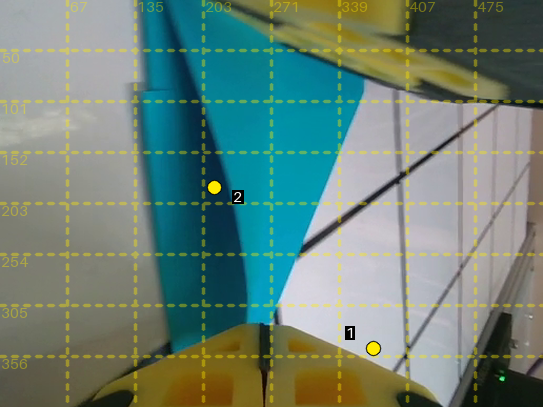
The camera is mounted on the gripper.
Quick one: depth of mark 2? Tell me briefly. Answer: Roughly 104 millimetres from the viewpoint.
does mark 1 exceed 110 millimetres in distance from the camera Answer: Yep.
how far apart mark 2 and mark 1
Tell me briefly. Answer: The distance is about 131 millimetres.
